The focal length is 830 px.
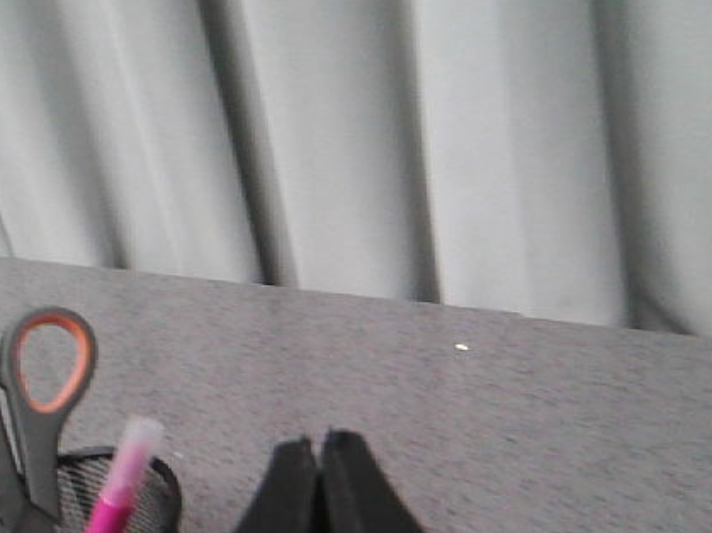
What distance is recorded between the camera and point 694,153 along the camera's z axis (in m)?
0.532

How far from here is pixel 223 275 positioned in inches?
27.10

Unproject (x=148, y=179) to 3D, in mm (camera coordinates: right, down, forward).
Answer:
(-180, -76, 718)

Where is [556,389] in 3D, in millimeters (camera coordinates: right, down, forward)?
(121, 74, 508)

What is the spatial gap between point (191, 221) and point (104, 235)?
129mm

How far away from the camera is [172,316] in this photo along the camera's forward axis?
63.8 centimetres

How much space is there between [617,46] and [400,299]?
0.228 meters

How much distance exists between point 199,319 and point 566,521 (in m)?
0.320

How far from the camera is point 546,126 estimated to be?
0.518 metres

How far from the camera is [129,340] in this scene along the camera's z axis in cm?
61.4

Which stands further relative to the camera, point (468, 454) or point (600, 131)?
point (600, 131)

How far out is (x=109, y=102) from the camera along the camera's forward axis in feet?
2.303

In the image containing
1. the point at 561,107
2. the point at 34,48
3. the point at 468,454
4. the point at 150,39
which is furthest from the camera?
the point at 34,48

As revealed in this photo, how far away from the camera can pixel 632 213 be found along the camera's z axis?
1.837 feet

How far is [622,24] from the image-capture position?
1.679 feet

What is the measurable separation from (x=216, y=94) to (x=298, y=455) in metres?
0.553

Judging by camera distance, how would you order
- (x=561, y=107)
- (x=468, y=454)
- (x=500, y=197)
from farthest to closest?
1. (x=500, y=197)
2. (x=561, y=107)
3. (x=468, y=454)

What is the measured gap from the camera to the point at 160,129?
0.630 metres

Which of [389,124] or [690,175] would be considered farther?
[389,124]

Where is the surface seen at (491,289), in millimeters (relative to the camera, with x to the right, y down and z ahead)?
(97, 16, 597)

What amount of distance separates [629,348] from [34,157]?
0.502m

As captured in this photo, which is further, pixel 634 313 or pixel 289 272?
pixel 289 272

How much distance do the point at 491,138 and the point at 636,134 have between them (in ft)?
0.299
